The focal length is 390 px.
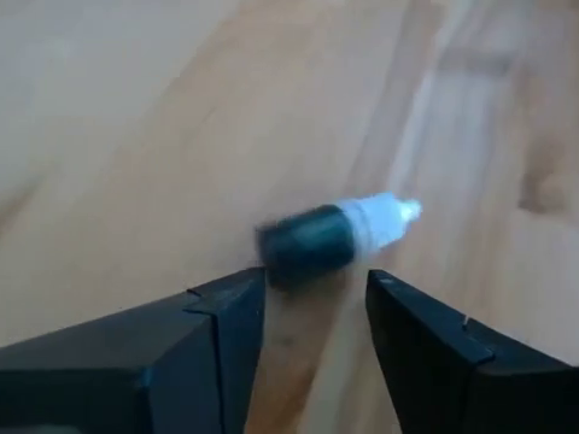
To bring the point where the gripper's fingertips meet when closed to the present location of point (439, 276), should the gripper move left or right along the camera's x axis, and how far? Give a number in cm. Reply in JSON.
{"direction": "right", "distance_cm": 3.5}

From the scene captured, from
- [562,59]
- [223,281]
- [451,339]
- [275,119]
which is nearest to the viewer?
[451,339]

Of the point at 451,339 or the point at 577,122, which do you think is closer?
the point at 451,339

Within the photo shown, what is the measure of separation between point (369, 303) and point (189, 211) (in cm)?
6.0

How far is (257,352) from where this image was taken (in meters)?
0.091

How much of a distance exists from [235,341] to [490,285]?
8.0cm

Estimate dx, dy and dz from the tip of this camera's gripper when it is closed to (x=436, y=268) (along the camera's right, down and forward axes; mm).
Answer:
(34, -4, 6)

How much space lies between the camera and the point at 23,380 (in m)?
0.035

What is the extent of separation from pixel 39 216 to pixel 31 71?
0.213 ft

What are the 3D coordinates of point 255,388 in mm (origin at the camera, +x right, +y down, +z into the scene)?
(-9, 43, 98)

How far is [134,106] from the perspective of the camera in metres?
0.140

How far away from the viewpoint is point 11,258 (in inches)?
4.37

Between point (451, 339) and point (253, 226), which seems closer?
point (451, 339)

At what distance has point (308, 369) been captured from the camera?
0.101 m

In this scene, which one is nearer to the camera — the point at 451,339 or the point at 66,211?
the point at 451,339

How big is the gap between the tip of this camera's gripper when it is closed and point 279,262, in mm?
14

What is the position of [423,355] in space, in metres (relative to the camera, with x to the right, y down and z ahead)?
(0.025, 0.026, 0.073)

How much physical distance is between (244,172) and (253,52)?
0.058 m

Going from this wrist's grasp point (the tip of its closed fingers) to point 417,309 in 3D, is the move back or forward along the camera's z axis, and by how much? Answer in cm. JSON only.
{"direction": "back", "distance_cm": 3.0}

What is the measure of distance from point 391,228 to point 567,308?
0.054 metres

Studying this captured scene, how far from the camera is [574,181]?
5.21 inches

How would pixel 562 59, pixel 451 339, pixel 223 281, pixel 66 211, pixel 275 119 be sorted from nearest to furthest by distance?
pixel 451 339, pixel 223 281, pixel 66 211, pixel 275 119, pixel 562 59

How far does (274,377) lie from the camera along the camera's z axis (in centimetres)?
10.0

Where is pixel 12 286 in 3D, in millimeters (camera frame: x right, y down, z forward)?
(-77, 19, 107)

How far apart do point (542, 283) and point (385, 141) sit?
0.214ft

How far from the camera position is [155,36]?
0.157m

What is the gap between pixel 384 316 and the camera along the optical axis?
92 millimetres
